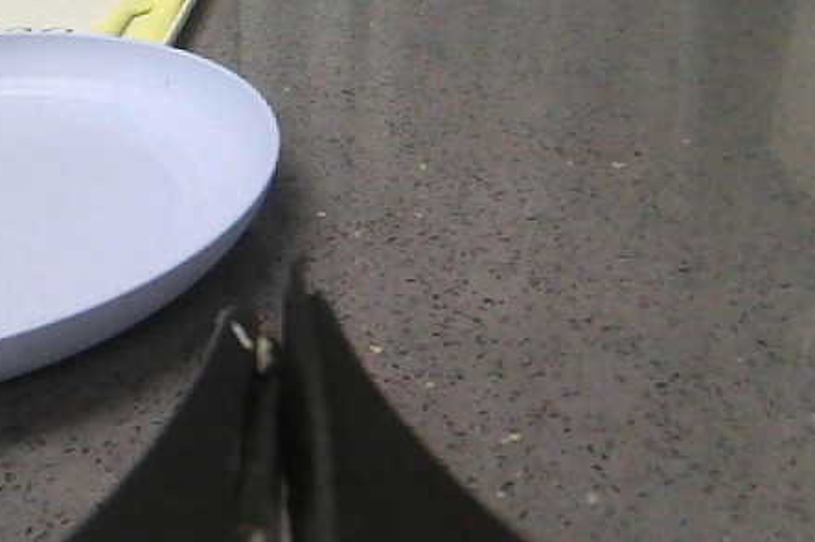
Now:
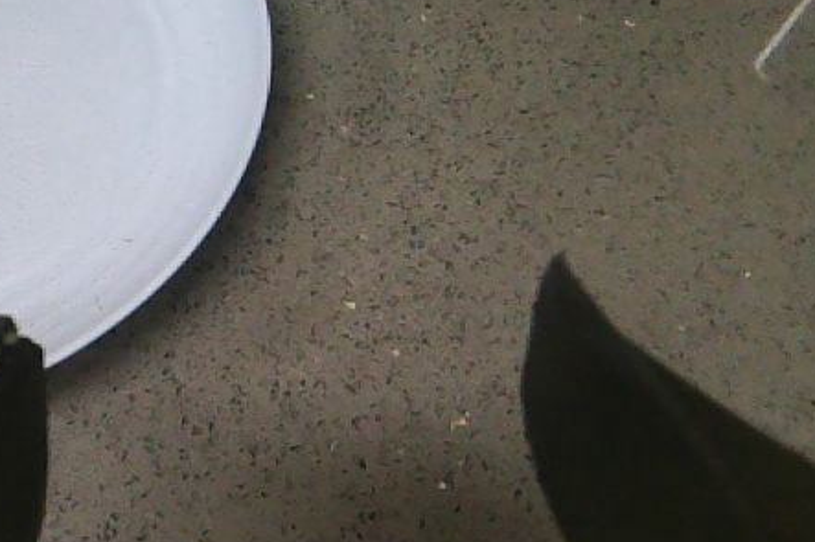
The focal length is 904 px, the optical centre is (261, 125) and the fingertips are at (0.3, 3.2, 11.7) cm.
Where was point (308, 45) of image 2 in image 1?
[316, 185]
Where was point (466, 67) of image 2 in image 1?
[469, 194]
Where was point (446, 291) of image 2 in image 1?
[477, 338]
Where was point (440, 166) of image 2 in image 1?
[455, 254]
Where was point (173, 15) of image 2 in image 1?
[191, 162]
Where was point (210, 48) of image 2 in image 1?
[225, 173]
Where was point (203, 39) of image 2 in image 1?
[218, 170]
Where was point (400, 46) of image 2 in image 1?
[403, 184]
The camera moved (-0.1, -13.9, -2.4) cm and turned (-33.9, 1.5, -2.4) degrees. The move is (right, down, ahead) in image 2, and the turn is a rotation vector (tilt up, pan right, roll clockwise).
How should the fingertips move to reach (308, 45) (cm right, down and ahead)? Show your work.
Same point in image 1: (316, 185)
Lens distortion: small
Corrected for the turn = (316, 185) rotated by (33.9, -1.5, 2.4) degrees = (308, -396)
Disparity in y = -396 - 45 = -441 px
Pixels from centre = -396 - 125 = -521 px
Depth = (focal length · move down - pixels from centre · move ahead) / disparity = (904 · (-13.9) - (-521) · (-2.4)) / (-441) = (-12565.6 - 1250.4) / (-441) = -13816 / (-441) = 31.3 cm
Right of the camera = (x - centre x) · depth / focal length = (308 - 261) · 31.3 / 904 = 1.6 cm
Down from the camera = (y - centre y) · depth / focal length = (45 - 125) · 31.3 / 904 = -2.8 cm
Offset = (right, down, depth) - fingertips = (1.6, -2.8, 31.3) - (0.3, 3.2, 11.7) = (1.3, -6.0, 19.6) cm
Is that point where the fingertips would close? no
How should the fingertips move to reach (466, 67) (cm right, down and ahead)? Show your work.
Same point in image 1: (469, 194)
Lens distortion: small
Corrected for the turn = (469, 194) rotated by (33.9, -1.5, 2.4) degrees = (480, -375)
Disparity in y = -375 - 67 = -442 px
Pixels from centre = -375 - 125 = -500 px
Depth = (focal length · move down - pixels from centre · move ahead) / disparity = (904 · (-13.9) - (-500) · (-2.4)) / (-442) = (-12565.6 - 1200) / (-442) = -13765.6 / (-442) = 31.1 cm
Right of the camera = (x - centre x) · depth / focal length = (466 - 261) · 31.1 / 904 = 7.1 cm
Down from the camera = (y - centre y) · depth / focal length = (67 - 125) · 31.1 / 904 = -2.0 cm
Offset = (right, down, depth) - fingertips = (7.1, -2.0, 31.1) - (0.3, 3.2, 11.7) = (6.8, -5.2, 19.4) cm
Is that point where the fingertips would close? no
